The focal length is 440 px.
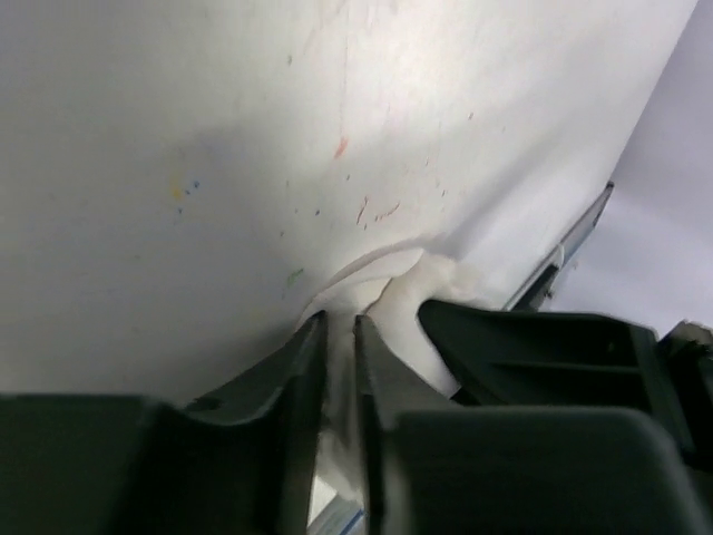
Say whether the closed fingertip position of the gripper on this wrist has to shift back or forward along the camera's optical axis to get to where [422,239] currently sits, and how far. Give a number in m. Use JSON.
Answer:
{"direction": "forward", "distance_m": 0.035}

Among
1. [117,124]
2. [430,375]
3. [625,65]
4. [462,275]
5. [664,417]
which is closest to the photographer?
[117,124]

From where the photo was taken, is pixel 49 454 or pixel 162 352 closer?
pixel 49 454

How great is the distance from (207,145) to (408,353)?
0.102 meters

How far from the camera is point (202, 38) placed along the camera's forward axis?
0.234ft

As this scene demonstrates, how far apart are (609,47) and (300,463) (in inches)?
11.37

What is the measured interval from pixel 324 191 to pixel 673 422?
0.398 ft

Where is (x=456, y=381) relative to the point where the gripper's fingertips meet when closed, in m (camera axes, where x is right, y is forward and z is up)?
(0.043, 0.010, -0.023)

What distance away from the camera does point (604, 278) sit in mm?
684

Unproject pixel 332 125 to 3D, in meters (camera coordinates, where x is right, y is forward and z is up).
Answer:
(-0.005, 0.106, 0.035)

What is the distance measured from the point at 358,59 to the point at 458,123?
2.59 inches

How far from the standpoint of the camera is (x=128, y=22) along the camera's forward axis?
0.204 ft

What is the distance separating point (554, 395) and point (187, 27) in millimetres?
145

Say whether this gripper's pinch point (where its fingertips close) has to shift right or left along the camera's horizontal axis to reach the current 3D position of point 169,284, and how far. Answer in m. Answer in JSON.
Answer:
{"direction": "left", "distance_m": 0.033}

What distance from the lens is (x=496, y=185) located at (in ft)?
0.731

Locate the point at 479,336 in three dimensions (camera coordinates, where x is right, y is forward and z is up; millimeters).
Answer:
(46, 160, -24)

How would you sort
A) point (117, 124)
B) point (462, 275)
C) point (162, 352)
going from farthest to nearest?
point (462, 275) > point (162, 352) > point (117, 124)

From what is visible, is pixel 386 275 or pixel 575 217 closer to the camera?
pixel 386 275

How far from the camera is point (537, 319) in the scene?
6.48 inches

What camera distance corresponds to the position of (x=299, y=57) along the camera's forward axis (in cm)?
8.8

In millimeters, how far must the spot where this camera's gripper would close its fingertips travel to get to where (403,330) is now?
26

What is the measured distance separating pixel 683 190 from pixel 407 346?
22.40 inches

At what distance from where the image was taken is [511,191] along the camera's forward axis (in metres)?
0.248

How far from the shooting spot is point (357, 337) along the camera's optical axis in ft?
0.408

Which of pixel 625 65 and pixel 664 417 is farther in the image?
pixel 625 65

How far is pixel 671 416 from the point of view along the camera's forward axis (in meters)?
0.128

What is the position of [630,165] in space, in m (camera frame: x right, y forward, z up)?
(0.364, 0.571, 0.139)
